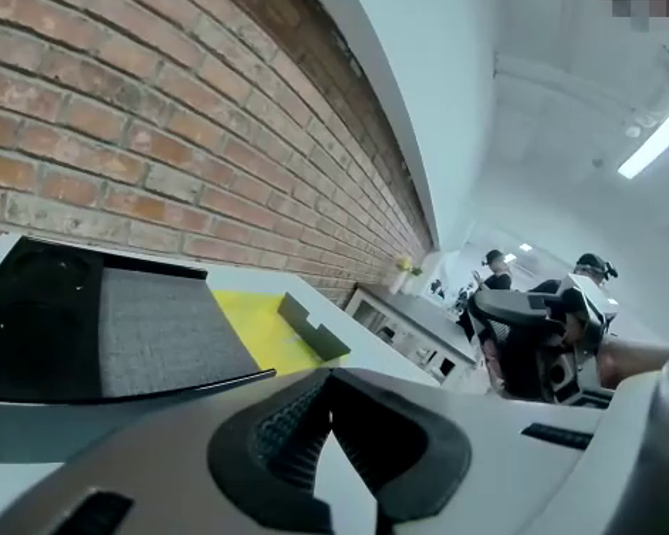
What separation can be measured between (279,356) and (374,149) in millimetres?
803

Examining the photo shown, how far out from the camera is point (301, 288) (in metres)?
0.694

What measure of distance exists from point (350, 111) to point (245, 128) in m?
0.361

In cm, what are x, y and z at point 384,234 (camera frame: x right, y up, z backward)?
(30.2, 19.8, -127.8)

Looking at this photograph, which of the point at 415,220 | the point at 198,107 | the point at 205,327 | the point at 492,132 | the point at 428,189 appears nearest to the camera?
the point at 205,327

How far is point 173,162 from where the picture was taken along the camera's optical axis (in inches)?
12.69

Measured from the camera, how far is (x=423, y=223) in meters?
1.889

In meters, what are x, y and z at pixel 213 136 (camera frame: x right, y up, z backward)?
(-0.241, 0.264, -0.356)

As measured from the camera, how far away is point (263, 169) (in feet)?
1.585

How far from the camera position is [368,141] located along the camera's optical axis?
0.725 m

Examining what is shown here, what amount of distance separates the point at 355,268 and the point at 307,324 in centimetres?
82.1

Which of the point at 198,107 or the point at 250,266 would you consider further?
the point at 250,266

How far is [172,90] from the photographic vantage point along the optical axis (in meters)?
0.249

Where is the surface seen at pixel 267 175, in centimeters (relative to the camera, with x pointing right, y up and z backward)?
(-16.8, 23.4, -50.2)

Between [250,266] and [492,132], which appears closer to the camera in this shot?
[250,266]

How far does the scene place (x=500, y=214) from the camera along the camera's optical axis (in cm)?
245.0

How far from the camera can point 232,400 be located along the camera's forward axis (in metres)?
0.071

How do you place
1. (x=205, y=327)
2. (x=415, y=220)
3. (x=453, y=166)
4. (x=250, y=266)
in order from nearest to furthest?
(x=205, y=327) < (x=250, y=266) < (x=453, y=166) < (x=415, y=220)

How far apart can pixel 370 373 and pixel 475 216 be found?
3.242 m

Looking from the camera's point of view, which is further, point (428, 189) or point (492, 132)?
point (492, 132)

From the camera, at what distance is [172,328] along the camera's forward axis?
17.7cm

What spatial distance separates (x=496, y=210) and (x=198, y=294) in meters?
3.350

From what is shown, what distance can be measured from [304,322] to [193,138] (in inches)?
16.68
